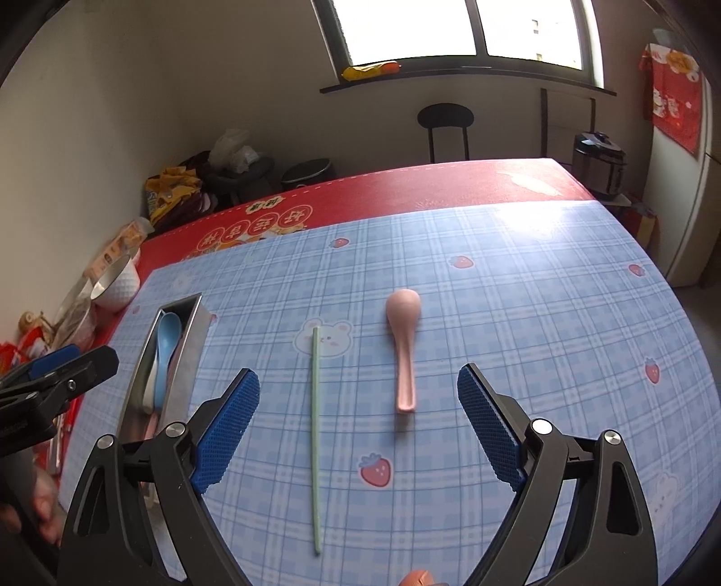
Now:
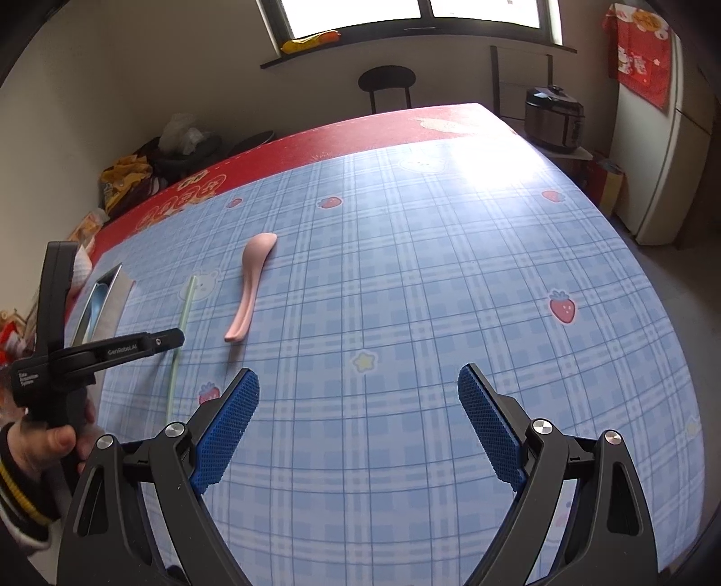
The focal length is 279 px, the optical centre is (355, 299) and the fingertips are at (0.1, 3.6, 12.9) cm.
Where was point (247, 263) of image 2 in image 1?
[399, 324]
